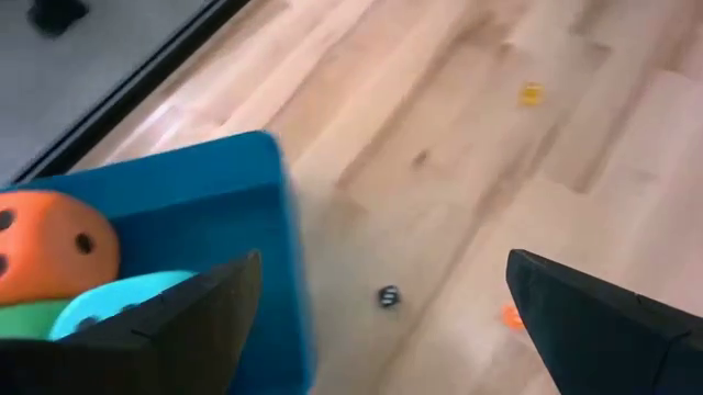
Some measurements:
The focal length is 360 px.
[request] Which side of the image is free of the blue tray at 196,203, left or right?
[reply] right
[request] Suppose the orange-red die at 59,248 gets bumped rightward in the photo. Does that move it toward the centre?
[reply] yes
